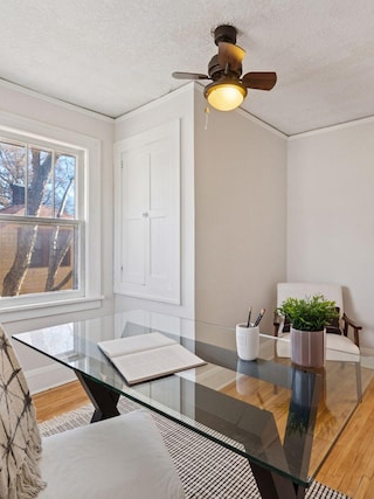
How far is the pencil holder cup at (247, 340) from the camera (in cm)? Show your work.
Endpoints: (243, 324), (243, 360)
Actual span ≈ 16.4 cm
Span in pixels = 360 - 324 = 36 px
Focal length ≈ 320 px
Depth = focal length * actual span / span in pixels = 320 * 16.4 / 36 = 145.8 cm
